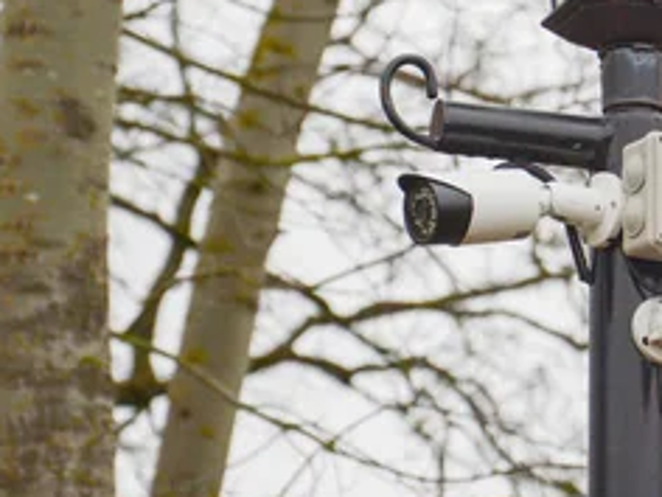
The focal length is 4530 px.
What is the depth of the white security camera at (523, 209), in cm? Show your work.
Edges: (402, 206), (621, 207)
Physical size ≈ 32.5 cm
Apparent size = sqrt((621 - 402)^2 + (207 - 206)^2) = 219 px
Depth = focal length * physical size / apparent size = 4530 * 32.5 / 219 = 672.3 cm
